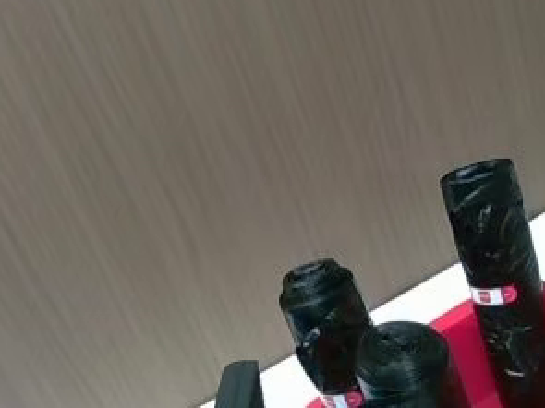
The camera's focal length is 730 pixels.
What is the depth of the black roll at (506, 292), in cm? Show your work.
Real size ≈ 4.3 cm
Edge pixels: (473, 301), (541, 284)
Size in pixels = sqrt((541 - 473)^2 + (301 - 284)^2) = 70 px
Distance from the camera = focal length * real size / size in pixels = 730 * 4.3 / 70 = 44.8 cm
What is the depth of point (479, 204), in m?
0.42
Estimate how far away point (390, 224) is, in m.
0.63
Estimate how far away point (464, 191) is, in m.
0.43
